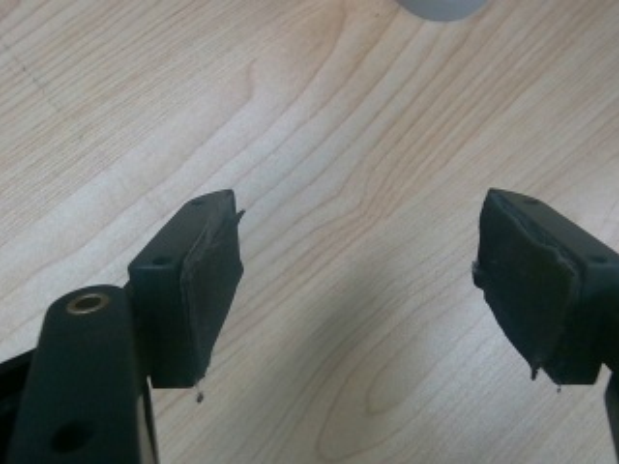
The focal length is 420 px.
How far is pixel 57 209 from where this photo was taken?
0.532 ft

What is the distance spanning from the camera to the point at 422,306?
14.7 cm

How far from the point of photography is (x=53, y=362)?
6.2 cm

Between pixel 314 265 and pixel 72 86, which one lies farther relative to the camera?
pixel 72 86

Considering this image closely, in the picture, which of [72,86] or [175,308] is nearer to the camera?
[175,308]

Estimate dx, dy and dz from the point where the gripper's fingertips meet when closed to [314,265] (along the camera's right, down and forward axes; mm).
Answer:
(-9, 17, 45)

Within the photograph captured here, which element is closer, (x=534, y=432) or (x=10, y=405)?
(x=10, y=405)

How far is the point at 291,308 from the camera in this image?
0.489 ft

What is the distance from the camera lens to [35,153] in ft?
0.55

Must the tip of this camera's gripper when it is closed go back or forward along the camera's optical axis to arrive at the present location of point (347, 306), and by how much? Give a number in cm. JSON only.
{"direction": "forward", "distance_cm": 4.1}

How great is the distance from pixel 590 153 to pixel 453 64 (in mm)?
65

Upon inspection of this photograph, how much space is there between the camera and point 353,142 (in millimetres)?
164

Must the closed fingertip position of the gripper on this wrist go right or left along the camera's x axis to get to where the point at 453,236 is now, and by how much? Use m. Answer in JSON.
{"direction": "right", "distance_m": 0.043}

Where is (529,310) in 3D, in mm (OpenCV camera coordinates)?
(46, 16, 85)

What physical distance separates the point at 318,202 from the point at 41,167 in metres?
0.11

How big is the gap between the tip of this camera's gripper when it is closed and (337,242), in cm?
4.8

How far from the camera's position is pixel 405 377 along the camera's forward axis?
0.463 ft

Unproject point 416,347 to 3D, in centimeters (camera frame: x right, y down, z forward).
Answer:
(3.7, 4.0, 14.4)

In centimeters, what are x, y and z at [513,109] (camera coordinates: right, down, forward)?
(8.3, -5.0, 16.5)

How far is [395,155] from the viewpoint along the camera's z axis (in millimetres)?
162

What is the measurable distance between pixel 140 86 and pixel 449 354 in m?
0.16

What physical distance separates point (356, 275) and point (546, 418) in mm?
80

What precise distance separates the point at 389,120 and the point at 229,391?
0.383ft

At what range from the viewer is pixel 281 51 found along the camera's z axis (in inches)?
6.94

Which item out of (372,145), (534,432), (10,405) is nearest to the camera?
(10,405)

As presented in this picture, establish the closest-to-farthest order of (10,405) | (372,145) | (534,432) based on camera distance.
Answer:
(10,405)
(534,432)
(372,145)

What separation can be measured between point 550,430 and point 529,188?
0.09 metres
